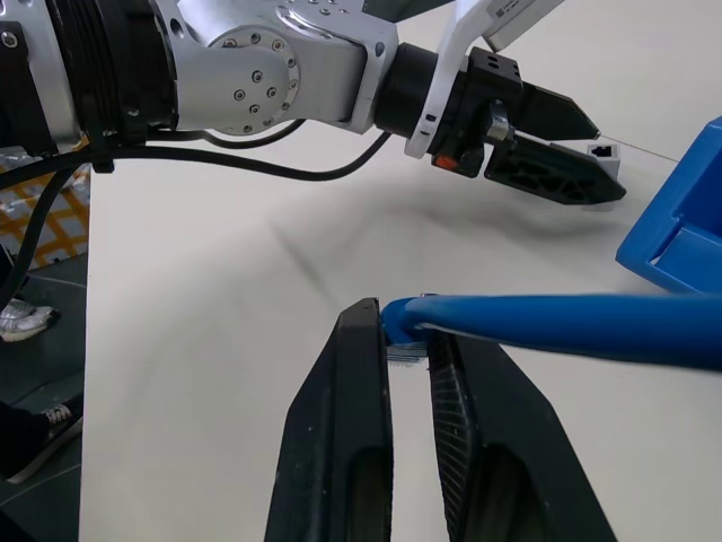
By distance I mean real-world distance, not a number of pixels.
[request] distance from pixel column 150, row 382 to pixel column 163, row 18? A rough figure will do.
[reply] Approximately 18 centimetres.
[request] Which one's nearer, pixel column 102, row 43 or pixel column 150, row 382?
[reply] Pixel column 102, row 43.
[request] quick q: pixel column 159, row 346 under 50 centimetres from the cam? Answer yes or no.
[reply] Yes.
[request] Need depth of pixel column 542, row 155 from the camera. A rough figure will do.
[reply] Around 23 centimetres.
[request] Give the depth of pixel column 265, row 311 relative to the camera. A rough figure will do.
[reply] Around 26 centimetres.
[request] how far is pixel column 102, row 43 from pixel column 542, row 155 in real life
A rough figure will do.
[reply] ~21 centimetres
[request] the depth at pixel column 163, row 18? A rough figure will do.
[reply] The depth is 19 centimetres.
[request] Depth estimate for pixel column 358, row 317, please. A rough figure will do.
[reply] It's about 8 centimetres away.
